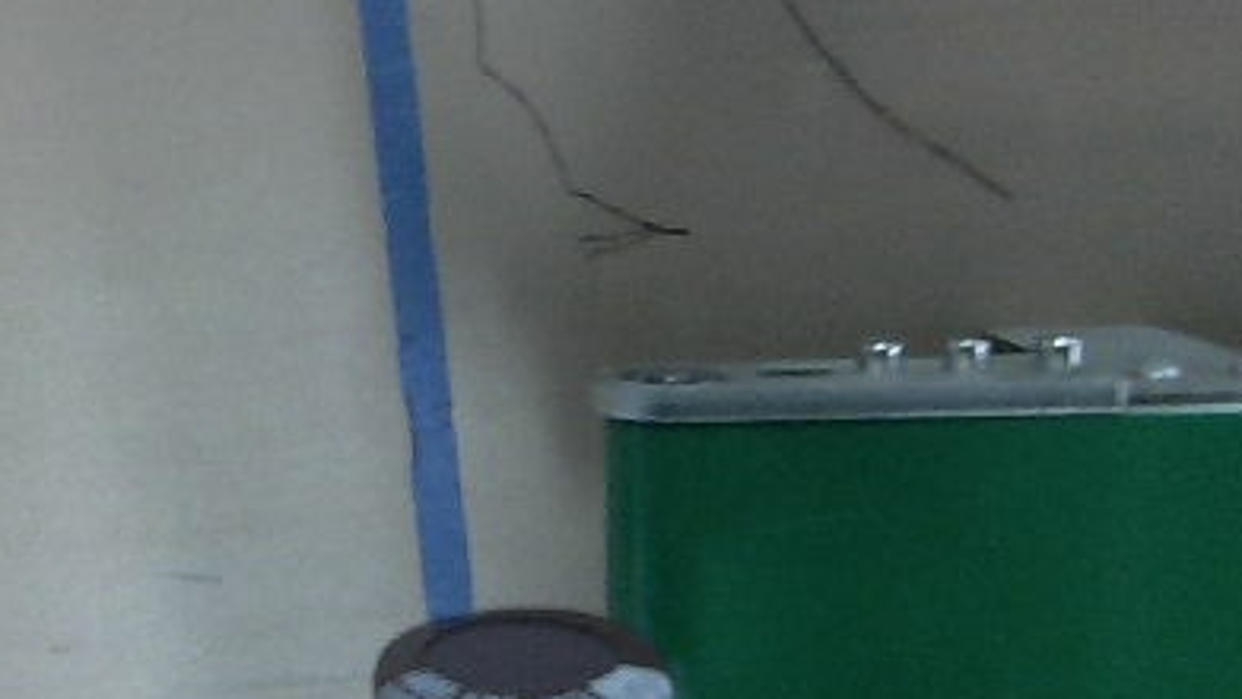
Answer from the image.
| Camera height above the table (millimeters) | 305 |
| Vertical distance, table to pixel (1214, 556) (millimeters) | 70 |
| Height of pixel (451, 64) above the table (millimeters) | 0 |
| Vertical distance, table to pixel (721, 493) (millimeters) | 72 |
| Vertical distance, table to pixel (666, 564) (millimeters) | 72 |
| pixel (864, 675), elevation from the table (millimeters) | 71 |
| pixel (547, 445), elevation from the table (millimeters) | 0 |
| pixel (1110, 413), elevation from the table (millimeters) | 72 |
